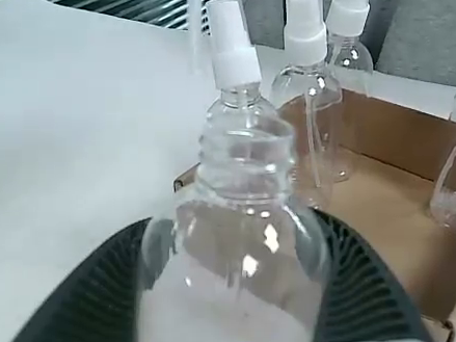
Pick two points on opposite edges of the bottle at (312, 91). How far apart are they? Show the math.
Physical size ≈ 4.0 cm
Edges: (271, 91), (341, 91)
Size in the image = 341 − 271 = 70 px
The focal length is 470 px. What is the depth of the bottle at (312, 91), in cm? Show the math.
Distance from the camera = focal length × physical size / size in the image = 470 × 4.0 / 70 = 26.9 cm
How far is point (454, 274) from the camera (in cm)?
27.0
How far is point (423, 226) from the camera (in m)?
0.30
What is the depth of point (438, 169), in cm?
33.0
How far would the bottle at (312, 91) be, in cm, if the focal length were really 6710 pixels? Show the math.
Distance from the camera = focal length × physical size / size in the image = 6710 × 4.0 / 70 = 383.4 cm
